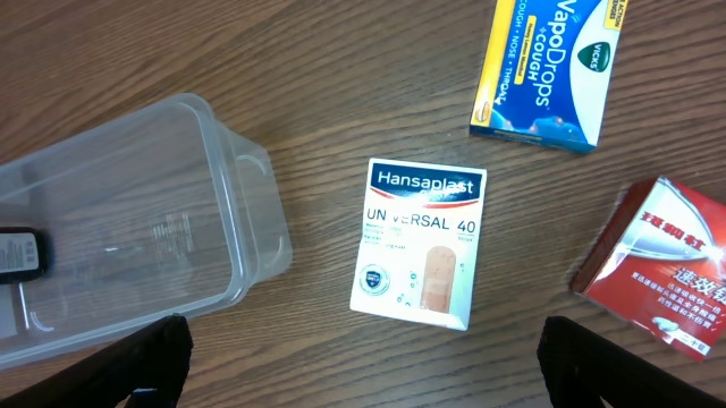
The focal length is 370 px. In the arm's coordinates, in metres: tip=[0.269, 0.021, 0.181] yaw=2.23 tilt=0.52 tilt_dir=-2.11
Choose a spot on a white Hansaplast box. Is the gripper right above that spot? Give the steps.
White Hansaplast box: pixel (420, 243)
Going straight down, the gripper lands at: (409, 266)
Error right in the image ≈ 0.007 m
Error up in the image ≈ 0.016 m
Image right, in the arm's axes = (cos(yaw), sin(yaw)) = (cos(2.23), sin(2.23)) = (-0.612, 0.790)
Image up, in the arm's axes = (-sin(yaw), cos(yaw)) = (-0.790, -0.612)
Move = error right · image right + error up · image up = 0.007 · (-0.612, 0.790) + 0.016 · (-0.790, -0.612) = (-0.017, -0.004) m
Target = tip + move = (0.269, 0.021) + (-0.017, -0.004) = (0.252, 0.017) m
Length of the move = √((-0.017)² + (-0.004)²) = 0.017 m
Lined up (within 0.02 m)? 0.017 < 0.02, so yes
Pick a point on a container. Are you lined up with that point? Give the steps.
Container: pixel (244, 228)
Going straight down, the gripper lands at: (409, 266)
Error right in the image ≈ -0.091 m
Error up in the image ≈ 0.026 m
Image right, in the arm's axes = (cos(yaw), sin(yaw)) = (cos(2.23), sin(2.23)) = (-0.612, 0.790)
Image up, in the arm's axes = (-sin(yaw), cos(yaw)) = (-0.790, -0.612)
Move = error right · image right + error up · image up = -0.091 · (-0.612, 0.790) + 0.026 · (-0.790, -0.612) = (0.035, -0.088) m
Target = tip + move = (0.269, 0.021) + (0.035, -0.088) = (0.304, -0.067) m
Length of the move = √(0.035² + (-0.088)²) = 0.095 m
Lined up (within 0.02 m)? 0.095 ≥ 0.02, so no
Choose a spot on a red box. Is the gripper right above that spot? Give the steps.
Red box: pixel (664, 266)
Going straight down, the gripper lands at: (409, 266)
Error right in the image ≈ 0.151 m
Error up in the image ≈ 0.003 m
Image right, in the arm's axes = (cos(yaw), sin(yaw)) = (cos(2.23), sin(2.23)) = (-0.612, 0.790)
Image up, in the arm's axes = (-sin(yaw), cos(yaw)) = (-0.790, -0.612)
Move = error right · image right + error up · image up = 0.151 · (-0.612, 0.790) + 0.003 · (-0.790, -0.612) = (-0.095, 0.117) m
Target = tip + move = (0.269, 0.021) + (-0.095, 0.117) = (0.174, 0.138) m
Length of the move = √((-0.095)² + 0.117²) = 0.151 m
Lined up (within 0.02 m)? 0.151 ≥ 0.02, so no
